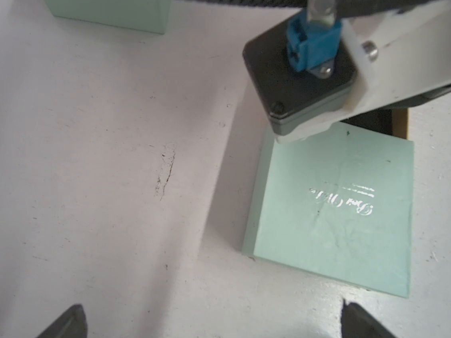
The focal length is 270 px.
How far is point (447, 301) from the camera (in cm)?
18.5
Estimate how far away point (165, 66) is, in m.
0.206
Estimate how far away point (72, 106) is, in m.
0.196
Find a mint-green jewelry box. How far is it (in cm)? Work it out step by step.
Position in the image: (329, 215)
Endpoints: (324, 275), (353, 126)
Apparent size = sqrt((353 - 324)^2 + (275 - 126)^2) = 152 px
Real size: about 8.4 cm
Distance from the camera = focal length * real size / apparent size = 270 * 8.4 / 152 = 14.9 cm
